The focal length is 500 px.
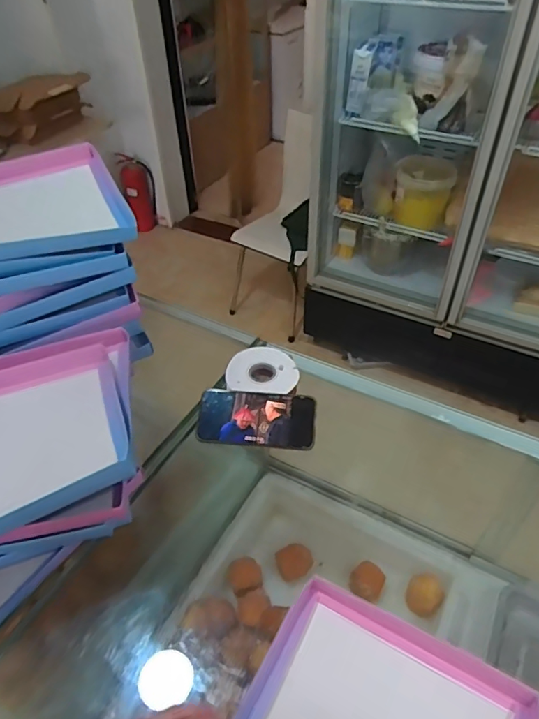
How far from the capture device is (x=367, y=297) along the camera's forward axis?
2001mm

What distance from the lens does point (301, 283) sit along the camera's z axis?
7.170 ft

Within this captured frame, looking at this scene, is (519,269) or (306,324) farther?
(306,324)

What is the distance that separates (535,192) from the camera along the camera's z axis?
5.577ft

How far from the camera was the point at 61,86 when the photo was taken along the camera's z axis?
227.0cm

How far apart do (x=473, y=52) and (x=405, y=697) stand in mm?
1587

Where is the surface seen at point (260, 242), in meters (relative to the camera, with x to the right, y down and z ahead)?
(-0.045, -0.559, 2.377)

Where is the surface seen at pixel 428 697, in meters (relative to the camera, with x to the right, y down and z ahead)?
(0.179, 0.381, 0.560)

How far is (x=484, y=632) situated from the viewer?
2.550 feet

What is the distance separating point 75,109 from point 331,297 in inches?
59.51

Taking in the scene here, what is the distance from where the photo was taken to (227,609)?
0.75 metres

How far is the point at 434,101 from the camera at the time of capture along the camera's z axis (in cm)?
156.2

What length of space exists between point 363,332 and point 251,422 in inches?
60.16

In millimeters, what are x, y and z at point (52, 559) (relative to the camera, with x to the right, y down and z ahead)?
(-241, 221, 551)

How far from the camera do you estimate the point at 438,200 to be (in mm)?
1763

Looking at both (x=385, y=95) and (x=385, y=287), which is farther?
(x=385, y=287)

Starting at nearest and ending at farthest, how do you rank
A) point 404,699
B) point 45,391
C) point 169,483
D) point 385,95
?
point 404,699 → point 45,391 → point 169,483 → point 385,95

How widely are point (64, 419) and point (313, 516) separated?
50.3 centimetres

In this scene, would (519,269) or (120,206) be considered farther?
(519,269)

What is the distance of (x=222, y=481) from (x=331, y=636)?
386 millimetres

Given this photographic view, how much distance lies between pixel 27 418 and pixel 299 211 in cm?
194.2

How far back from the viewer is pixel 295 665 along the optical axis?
0.59 meters

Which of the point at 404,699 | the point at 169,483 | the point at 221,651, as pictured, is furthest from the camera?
the point at 169,483
